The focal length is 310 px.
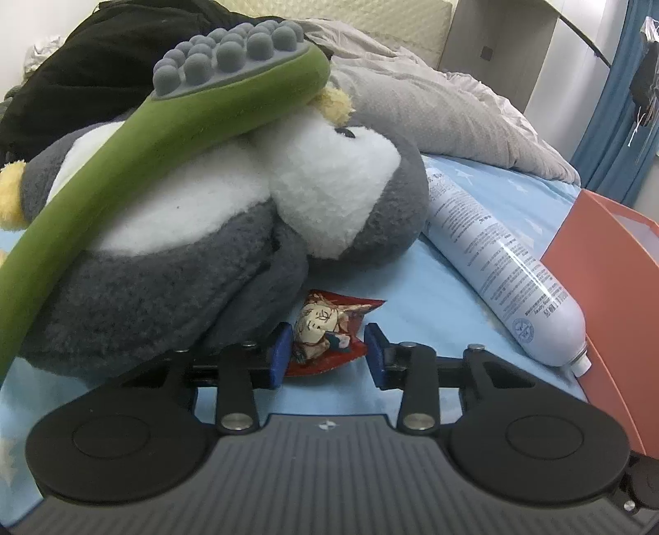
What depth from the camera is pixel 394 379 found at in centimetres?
10.1

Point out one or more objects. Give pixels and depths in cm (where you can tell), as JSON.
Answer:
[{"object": "green massage paddle", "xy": [164, 136], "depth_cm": 11.0}, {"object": "small red snack packet", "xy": [329, 333], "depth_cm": 15.0}, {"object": "orange box", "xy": [609, 296]}, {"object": "grey duvet", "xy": [445, 107], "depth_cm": 40.8}, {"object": "blue bed sheet", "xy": [412, 280], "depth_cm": 23.8}, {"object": "white spray can", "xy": [506, 275], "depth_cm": 21.0}]

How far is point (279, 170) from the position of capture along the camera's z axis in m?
0.155

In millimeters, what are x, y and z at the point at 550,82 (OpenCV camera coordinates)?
(1300, -1040, 1236)

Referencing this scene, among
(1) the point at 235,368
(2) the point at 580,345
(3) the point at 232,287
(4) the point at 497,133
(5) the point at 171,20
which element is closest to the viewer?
(1) the point at 235,368

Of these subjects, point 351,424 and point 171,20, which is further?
point 171,20

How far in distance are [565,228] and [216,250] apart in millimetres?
279

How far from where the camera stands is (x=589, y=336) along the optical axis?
0.603 feet

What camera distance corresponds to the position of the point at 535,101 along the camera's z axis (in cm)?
133.2

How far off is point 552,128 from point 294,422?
7.260ft

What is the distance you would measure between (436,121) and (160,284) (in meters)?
0.431

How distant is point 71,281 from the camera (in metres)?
0.086

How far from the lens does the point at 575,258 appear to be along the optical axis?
0.208 metres

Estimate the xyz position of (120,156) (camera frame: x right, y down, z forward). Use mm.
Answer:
(-85, -42, 100)

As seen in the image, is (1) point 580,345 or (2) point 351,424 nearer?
(2) point 351,424

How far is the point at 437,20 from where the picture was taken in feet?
4.333

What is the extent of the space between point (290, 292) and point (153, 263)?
74mm

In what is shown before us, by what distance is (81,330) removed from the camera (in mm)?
88
